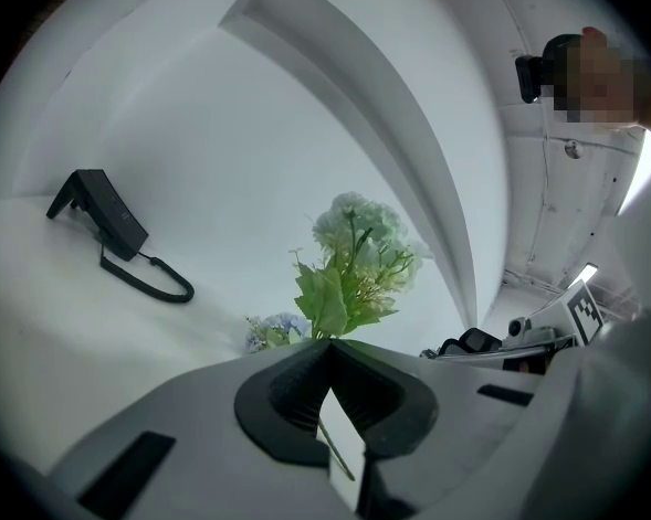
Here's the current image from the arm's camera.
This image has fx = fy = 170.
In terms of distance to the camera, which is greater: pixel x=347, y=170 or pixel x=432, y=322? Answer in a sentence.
I'd go with pixel x=432, y=322.
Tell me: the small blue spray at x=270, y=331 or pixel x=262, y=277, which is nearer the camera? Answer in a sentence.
The small blue spray at x=270, y=331 is nearer.
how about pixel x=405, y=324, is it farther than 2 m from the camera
nope
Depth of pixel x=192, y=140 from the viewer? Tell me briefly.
0.272 m.
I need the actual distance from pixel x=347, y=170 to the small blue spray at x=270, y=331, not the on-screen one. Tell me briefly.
Around 0.479 m.
